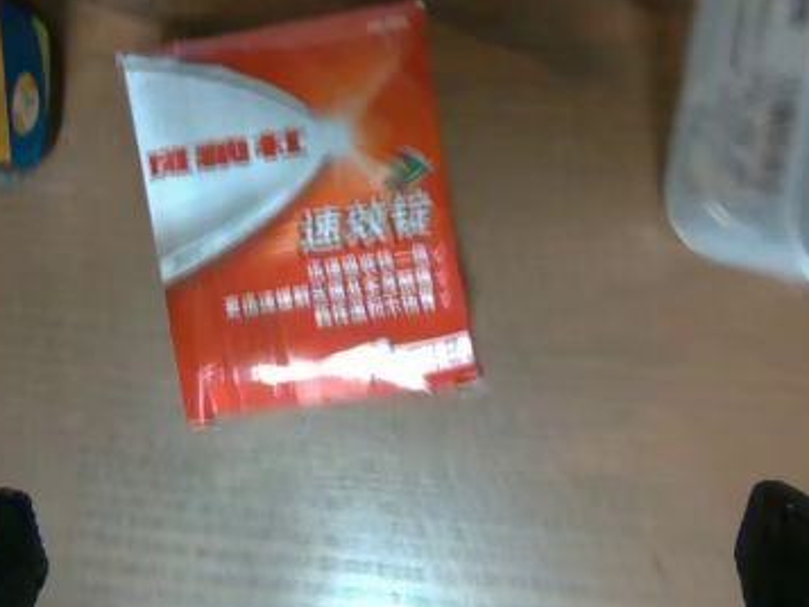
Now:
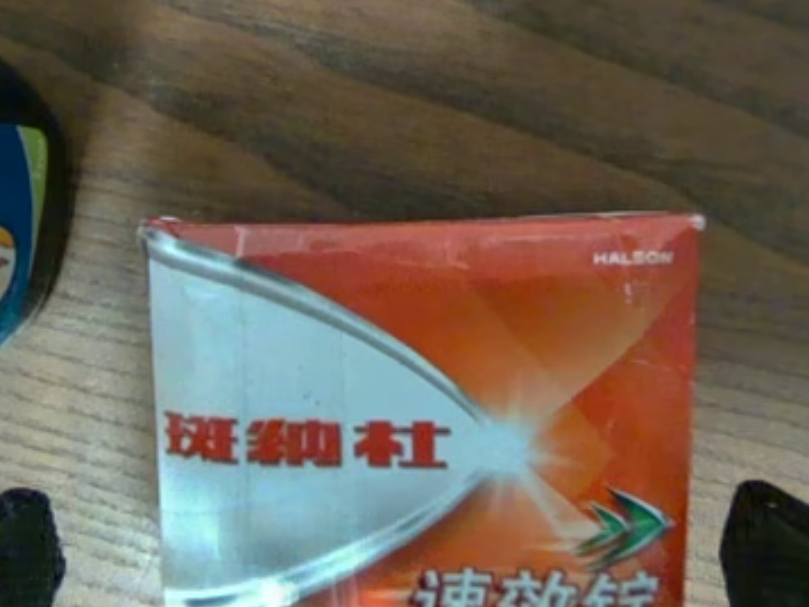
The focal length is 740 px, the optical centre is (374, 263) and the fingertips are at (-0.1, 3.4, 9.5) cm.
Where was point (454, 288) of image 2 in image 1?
[295, 54]
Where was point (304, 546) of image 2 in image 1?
[235, 210]
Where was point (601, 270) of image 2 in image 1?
[372, 34]
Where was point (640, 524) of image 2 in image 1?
[412, 164]
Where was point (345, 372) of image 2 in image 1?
[244, 109]
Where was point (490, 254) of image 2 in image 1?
[313, 34]
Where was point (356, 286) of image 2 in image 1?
[244, 60]
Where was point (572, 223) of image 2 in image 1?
[353, 13]
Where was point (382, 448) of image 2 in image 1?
[269, 147]
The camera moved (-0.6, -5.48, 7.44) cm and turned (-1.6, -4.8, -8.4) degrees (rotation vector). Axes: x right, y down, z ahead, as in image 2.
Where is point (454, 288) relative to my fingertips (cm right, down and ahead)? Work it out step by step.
In image 1: (295, 54)
Lens distortion: small
Without the rotation = (295, 54) rotated by (1.6, 4.8, 8.4) degrees = (390, 28)
Disparity in y = 28 - 288 = -260 px
Pixels from centre = 28 - 263 = -235 px
Depth = (focal length · move down - pixels from centre · move ahead) / disparity = (740 · (-5.48) - (-235) · 7.44) / (-260) = (-4055.2 - (-1748.4)) / (-260) = -2306.8 / (-260) = 8.9 cm
Right of the camera = (x - centre x) · depth / focal length = (454 - 374) · 8.9 / 740 = 1.0 cm
Down from the camera = (y - centre y) · depth / focal length = (288 - 263) · 8.9 / 740 = 0.3 cm
From the fingertips = (right, down, depth) - fingertips = (1.0, 0.3, 8.9) - (-0.1, 3.4, 9.5) = (1.1, -3.1, -0.6) cm
Between the fingers? no
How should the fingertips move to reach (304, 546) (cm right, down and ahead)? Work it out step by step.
In image 1: (235, 210)
Lens distortion: small
Without the rotation = (235, 210) rotated by (1.6, 4.8, 8.4) degrees = (308, 175)
Disparity in y = 175 - 546 = -371 px
Pixels from centre = 175 - 263 = -88 px
Depth = (focal length · move down - pixels from centre · move ahead) / disparity = (740 · (-5.48) - (-88) · 7.44) / (-371) = (-4055.2 - (-654.72)) / (-371) = -3400.48 / (-371) = 9.2 cm
Right of the camera = (x - centre x) · depth / focal length = (304 - 374) · 9.2 / 740 = -0.9 cm
Down from the camera = (y - centre y) · depth / focal length = (546 - 263) · 9.2 / 740 = 3.5 cm
From the fingertips = (right, down, depth) - fingertips = (-0.9, 3.5, 9.2) - (-0.1, 3.4, 9.5) = (-0.8, 0.1, -0.3) cm
Between the fingers? yes
